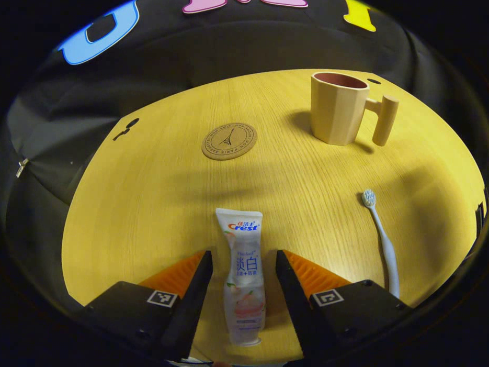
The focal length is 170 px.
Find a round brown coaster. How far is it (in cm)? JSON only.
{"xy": [229, 141], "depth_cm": 26.7}
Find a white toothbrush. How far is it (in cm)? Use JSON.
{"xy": [368, 195], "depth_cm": 15.2}
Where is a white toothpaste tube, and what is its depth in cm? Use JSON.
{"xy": [240, 223], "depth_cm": 16.2}
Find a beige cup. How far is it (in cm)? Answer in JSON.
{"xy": [340, 101], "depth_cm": 15.4}
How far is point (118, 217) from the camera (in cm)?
21.9
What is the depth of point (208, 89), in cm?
44.6
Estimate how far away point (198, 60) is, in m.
0.373
